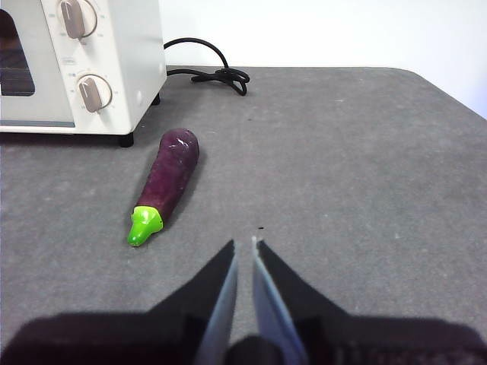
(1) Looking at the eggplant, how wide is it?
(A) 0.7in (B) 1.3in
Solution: (B) 1.3in
